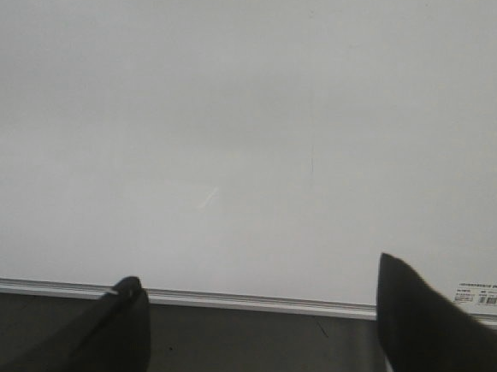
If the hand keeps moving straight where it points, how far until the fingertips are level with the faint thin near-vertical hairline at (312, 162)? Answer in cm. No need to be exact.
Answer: 23 centimetres
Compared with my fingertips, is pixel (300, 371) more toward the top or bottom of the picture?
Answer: bottom
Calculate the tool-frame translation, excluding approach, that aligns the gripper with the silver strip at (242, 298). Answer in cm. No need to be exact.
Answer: left by 2 centimetres, down by 18 centimetres
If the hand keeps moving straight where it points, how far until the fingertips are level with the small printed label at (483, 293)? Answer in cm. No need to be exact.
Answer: 25 centimetres
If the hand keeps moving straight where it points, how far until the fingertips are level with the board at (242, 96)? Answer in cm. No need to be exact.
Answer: 23 centimetres
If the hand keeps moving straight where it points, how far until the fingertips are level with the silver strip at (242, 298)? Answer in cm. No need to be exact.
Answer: 26 centimetres
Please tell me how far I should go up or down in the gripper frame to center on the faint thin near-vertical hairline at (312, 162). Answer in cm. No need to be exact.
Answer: down by 3 centimetres
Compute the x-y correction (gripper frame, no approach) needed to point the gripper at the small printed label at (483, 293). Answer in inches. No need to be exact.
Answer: right by 8 inches, down by 6 inches
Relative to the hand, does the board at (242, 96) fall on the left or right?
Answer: left
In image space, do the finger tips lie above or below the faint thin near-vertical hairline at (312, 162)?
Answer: below
